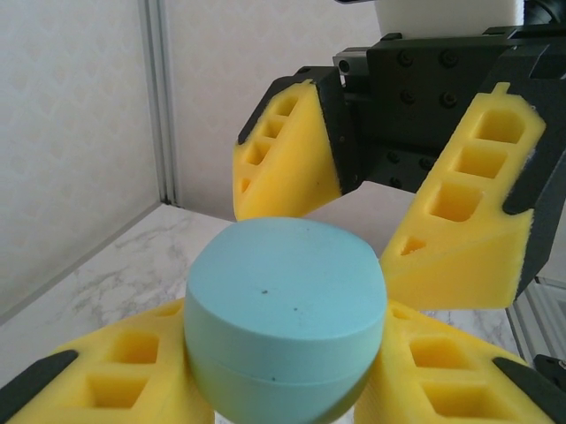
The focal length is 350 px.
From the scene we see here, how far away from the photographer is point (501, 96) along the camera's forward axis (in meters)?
0.090

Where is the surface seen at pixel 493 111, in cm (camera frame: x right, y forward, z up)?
(5.6, 9.0, 2.6)

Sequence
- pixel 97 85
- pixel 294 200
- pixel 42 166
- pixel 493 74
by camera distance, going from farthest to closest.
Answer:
pixel 97 85, pixel 42 166, pixel 294 200, pixel 493 74

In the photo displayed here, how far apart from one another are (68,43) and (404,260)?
0.597 meters

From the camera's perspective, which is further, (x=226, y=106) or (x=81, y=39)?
(x=226, y=106)

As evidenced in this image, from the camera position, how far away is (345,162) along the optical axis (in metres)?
0.165

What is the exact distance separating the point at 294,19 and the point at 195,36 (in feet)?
0.639

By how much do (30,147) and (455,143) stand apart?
0.563 meters

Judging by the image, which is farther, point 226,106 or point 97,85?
point 226,106

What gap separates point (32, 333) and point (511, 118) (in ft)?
1.898

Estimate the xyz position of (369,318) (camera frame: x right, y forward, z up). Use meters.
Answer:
(0.014, 0.055, -0.017)

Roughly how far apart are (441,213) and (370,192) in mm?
611

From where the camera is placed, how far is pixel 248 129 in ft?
0.473

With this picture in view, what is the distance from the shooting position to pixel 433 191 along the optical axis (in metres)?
0.089

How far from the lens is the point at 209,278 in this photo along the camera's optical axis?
0.061 m

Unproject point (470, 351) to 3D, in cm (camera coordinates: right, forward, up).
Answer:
(3.4, 6.2, -2.5)

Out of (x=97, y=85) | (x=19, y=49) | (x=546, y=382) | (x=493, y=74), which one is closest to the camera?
(x=546, y=382)

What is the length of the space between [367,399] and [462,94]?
0.104m

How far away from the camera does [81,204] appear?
0.597m

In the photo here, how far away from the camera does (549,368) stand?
0.475 metres

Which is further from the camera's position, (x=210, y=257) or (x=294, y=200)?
(x=294, y=200)

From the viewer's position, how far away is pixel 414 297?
0.290ft

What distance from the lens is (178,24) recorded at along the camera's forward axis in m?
0.647
